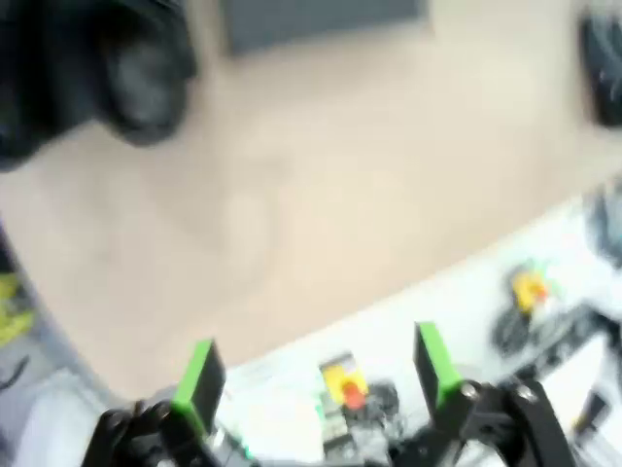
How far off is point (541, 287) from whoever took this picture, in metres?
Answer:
0.692
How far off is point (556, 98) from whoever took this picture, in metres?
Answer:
0.469
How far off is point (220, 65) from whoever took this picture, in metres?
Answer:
0.341
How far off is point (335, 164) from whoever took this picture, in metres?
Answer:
0.415
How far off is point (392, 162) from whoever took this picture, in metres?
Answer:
0.433
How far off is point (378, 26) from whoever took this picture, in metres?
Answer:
0.308
